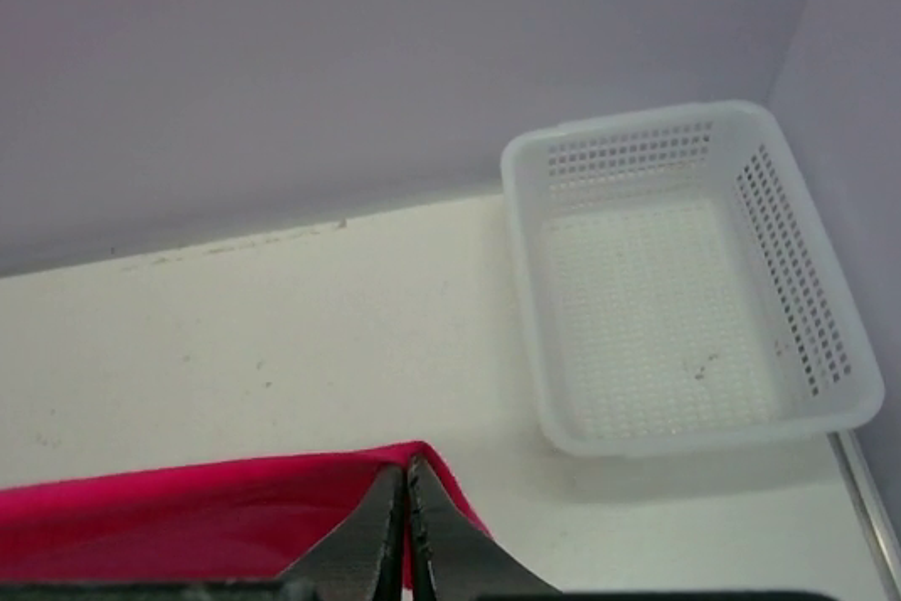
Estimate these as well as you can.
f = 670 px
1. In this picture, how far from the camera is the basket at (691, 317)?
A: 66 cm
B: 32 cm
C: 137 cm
A
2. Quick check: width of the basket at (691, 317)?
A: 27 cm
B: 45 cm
A
